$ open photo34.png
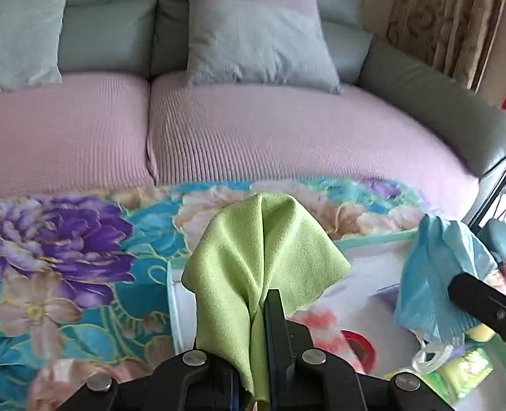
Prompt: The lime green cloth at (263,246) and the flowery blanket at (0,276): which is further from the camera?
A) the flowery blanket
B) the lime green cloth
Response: A) the flowery blanket

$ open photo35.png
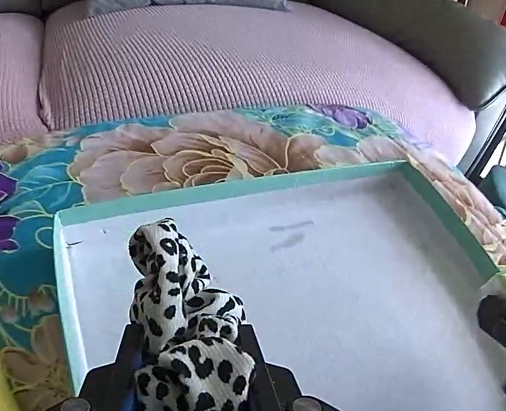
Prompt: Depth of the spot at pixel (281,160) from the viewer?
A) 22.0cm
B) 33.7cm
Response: B) 33.7cm

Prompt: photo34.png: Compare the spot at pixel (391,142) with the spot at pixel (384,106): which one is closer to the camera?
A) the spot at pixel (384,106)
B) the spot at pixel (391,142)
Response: B) the spot at pixel (391,142)

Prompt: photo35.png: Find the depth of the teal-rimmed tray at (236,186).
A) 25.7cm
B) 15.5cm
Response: A) 25.7cm

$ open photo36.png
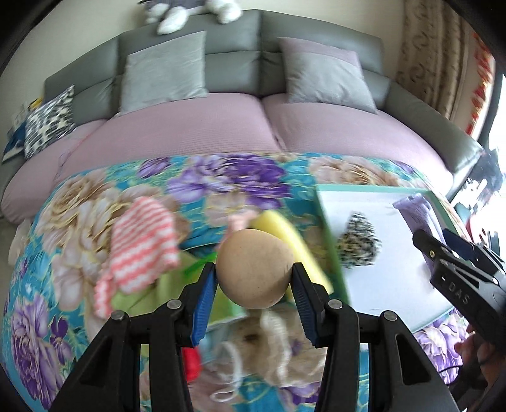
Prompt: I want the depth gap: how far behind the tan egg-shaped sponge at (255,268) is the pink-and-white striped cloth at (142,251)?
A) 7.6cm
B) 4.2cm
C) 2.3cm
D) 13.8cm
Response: A) 7.6cm

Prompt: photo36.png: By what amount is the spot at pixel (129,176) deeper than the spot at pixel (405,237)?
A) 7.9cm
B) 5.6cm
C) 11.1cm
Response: A) 7.9cm

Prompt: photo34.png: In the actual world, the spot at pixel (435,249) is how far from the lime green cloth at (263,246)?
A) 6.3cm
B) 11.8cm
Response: B) 11.8cm

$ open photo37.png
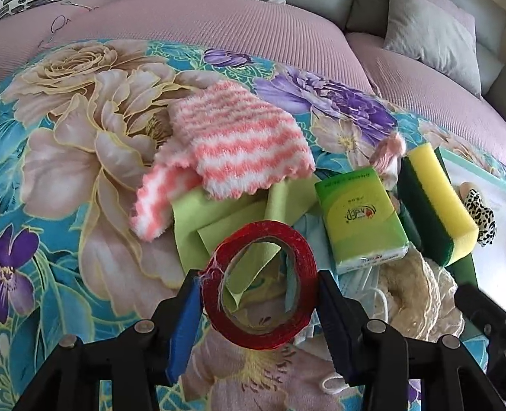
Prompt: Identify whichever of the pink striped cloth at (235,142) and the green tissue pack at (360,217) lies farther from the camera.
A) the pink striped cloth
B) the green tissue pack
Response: A) the pink striped cloth

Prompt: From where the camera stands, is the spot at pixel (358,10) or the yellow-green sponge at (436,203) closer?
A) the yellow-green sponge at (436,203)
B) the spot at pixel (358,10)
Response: A) the yellow-green sponge at (436,203)

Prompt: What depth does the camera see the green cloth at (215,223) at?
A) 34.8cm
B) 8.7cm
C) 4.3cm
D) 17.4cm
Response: D) 17.4cm

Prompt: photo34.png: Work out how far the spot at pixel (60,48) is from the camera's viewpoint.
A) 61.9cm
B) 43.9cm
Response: A) 61.9cm

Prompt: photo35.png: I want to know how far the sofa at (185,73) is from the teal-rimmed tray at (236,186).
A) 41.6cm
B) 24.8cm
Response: B) 24.8cm

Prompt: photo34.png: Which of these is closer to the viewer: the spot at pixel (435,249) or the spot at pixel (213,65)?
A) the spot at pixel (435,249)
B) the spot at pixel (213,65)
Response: A) the spot at pixel (435,249)

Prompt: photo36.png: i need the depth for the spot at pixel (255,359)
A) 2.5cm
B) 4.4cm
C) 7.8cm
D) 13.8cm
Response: D) 13.8cm

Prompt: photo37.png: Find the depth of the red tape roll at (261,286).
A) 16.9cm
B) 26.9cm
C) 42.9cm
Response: A) 16.9cm

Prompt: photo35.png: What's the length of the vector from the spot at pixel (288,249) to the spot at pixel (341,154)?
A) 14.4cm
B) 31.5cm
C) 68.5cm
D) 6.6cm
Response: A) 14.4cm

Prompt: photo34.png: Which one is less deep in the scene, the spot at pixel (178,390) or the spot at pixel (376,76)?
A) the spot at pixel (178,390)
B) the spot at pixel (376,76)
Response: A) the spot at pixel (178,390)

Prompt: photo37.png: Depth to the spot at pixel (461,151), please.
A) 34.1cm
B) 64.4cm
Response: A) 34.1cm

